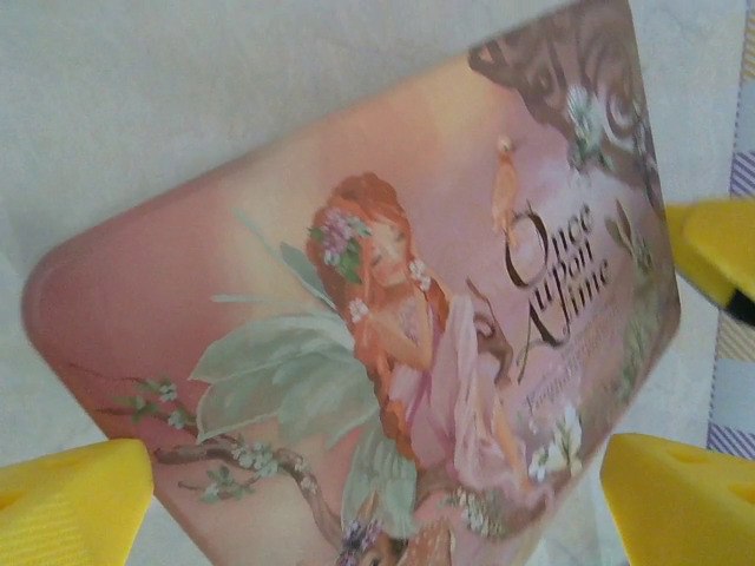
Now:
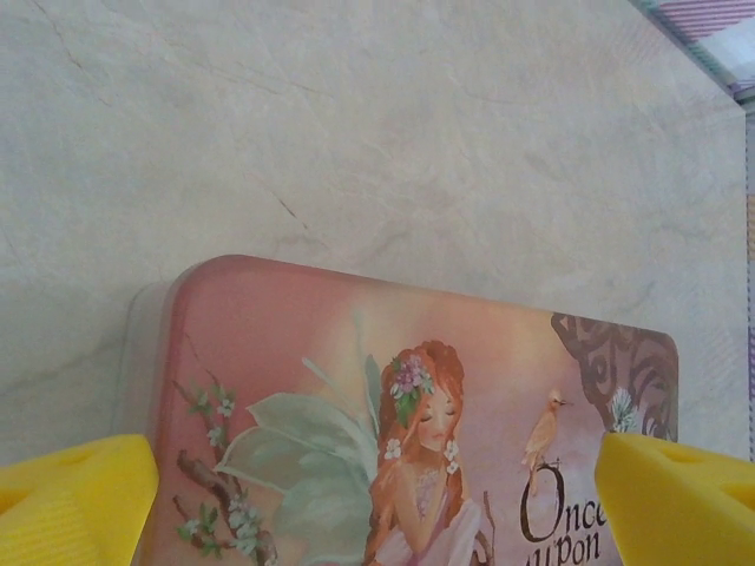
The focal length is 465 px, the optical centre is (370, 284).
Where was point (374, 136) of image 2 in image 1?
out of view
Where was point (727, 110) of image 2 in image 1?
out of view
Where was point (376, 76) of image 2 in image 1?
out of view
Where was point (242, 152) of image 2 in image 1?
out of view
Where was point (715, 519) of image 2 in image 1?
on the gripper
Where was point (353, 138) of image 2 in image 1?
out of view
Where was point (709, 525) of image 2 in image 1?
on the gripper
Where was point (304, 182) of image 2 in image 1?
out of view
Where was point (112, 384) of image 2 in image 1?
out of view
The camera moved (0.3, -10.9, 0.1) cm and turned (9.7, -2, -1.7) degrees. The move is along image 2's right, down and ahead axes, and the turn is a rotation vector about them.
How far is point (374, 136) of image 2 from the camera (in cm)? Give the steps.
Same point in image 1: out of view, so can't triangulate
Depth ≈ 23.6 cm
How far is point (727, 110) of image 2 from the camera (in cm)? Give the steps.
Same point in image 1: out of view, so can't triangulate
Depth ≈ 53.3 cm
